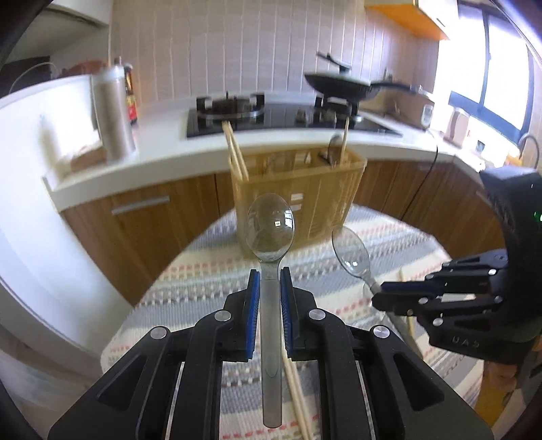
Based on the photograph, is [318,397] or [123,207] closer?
[318,397]

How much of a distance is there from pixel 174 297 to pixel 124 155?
0.30 meters

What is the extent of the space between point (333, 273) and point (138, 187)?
39.1 cm

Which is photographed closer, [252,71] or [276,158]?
[276,158]

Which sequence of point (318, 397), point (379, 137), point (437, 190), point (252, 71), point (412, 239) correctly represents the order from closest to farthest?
point (318, 397) → point (412, 239) → point (379, 137) → point (252, 71) → point (437, 190)

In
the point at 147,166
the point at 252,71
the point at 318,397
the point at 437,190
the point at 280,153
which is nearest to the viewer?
the point at 318,397

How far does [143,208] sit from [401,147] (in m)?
0.72

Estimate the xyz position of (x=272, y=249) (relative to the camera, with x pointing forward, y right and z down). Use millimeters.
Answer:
(125, 1, 15)

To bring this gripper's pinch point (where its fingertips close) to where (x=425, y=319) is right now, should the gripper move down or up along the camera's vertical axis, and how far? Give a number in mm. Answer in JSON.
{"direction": "down", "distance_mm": 26}

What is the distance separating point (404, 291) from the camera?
0.14 m

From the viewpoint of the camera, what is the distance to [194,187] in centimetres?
41.0

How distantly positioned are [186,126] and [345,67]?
2.062 ft

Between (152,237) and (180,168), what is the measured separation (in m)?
0.20

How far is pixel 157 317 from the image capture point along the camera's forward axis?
0.775ft

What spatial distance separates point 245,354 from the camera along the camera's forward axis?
6.5cm

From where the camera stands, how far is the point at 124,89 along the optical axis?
260mm

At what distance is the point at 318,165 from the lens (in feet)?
1.00

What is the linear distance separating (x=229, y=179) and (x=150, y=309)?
30.3 cm

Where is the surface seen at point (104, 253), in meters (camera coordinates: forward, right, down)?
(0.419, -0.441, 0.075)

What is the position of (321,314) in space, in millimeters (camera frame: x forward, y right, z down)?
(77, 21, 36)

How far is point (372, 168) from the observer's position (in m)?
0.56

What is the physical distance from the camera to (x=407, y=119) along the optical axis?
879 mm

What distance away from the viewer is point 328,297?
0.28 metres

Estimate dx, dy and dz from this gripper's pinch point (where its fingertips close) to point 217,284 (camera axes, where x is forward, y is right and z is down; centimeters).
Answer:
(15.4, -7.6, 5.1)

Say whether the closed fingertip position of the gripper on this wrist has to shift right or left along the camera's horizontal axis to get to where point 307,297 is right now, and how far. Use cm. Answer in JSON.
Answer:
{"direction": "right", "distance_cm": 1.7}

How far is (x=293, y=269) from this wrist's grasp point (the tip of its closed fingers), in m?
0.18
